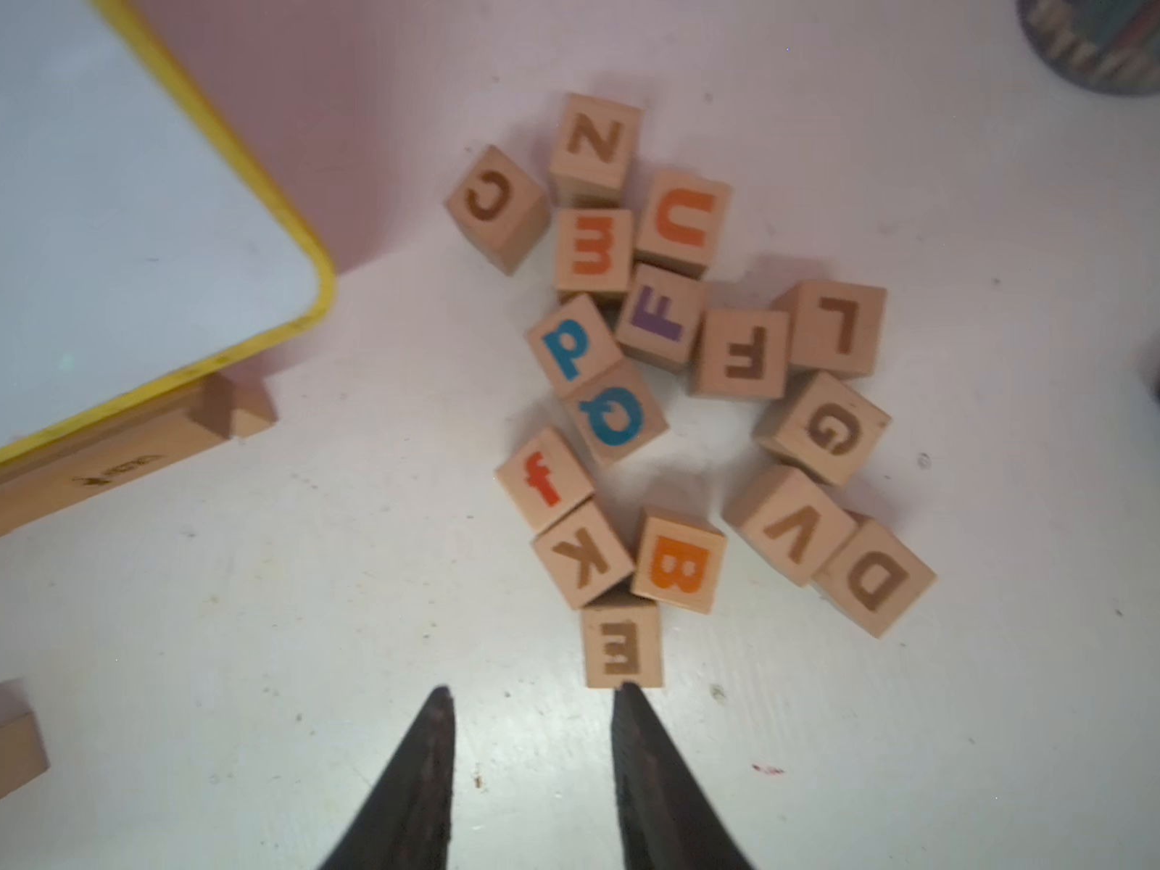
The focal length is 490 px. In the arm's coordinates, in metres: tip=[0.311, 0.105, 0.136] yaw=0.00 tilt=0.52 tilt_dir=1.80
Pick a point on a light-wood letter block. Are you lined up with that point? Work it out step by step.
Light-wood letter block: pixel (578, 548)
Spot straight below the gripper: (575, 582)
Error right in the image ≈ 0.001 m
Error up in the image ≈ 0.012 m
Image right, in the arm's axes = (cos(yaw), sin(yaw)) = (cos(0.00), sin(0.00)) = (1.000, 0.000)
Image up, in the arm's axes = (-sin(yaw), cos(yaw)) = (0.000, 1.000)
Move = error right × image right + error up × image up = 0.001 × (1.000, 0.000) + 0.012 × (0.000, 1.000) = (0.001, 0.012) m
Goal = tip + move = (0.311, 0.105) + (0.001, 0.012) = (0.312, 0.117) m
Length of the move = √(0.001² + 0.012²) = 0.012 m
Lined up (within 0.02 m)? 0.012 < 0.02, so yes
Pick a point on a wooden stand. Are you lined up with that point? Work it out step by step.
Wooden stand: pixel (172, 427)
Spot straight below the gripper: (575, 582)
Error right in the image ≈ -0.149 m
Error up in the image ≈ 0.054 m
Image right, in the arm's axes = (cos(yaw), sin(yaw)) = (cos(0.00), sin(0.00)) = (1.000, 0.000)
Image up, in the arm's axes = (-sin(yaw), cos(yaw)) = (0.000, 1.000)
Move = error right × image right + error up × image up = -0.149 × (1.000, 0.000) + 0.054 × (0.000, 1.000) = (-0.149, 0.054) m
Goal = tip + move = (0.311, 0.105) + (-0.149, 0.054) = (0.162, 0.159) m
Length of the move = √((-0.149)² + 0.054²) = 0.158 m
Lined up (within 0.02 m)? 0.158 ≥ 0.02, so no
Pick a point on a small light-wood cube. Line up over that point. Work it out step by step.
Small light-wood cube: pixel (496, 204)
Spot straight below the gripper: (575, 582)
Error right in the image ≈ -0.033 m
Error up in the image ≈ 0.141 m
Image right, in the arm's axes = (cos(yaw), sin(yaw)) = (cos(0.00), sin(0.00)) = (1.000, 0.000)
Image up, in the arm's axes = (-sin(yaw), cos(yaw)) = (0.000, 1.000)
Move = error right × image right + error up × image up = -0.033 × (1.000, 0.000) + 0.141 × (0.000, 1.000) = (-0.033, 0.141) m
Goal = tip + move = (0.311, 0.105) + (-0.033, 0.141) = (0.278, 0.246) m
Length of the move = √((-0.033)² + 0.141²) = 0.145 m
Lined up before moving (within 0.02 m)? 0.145 ≥ 0.02, so no
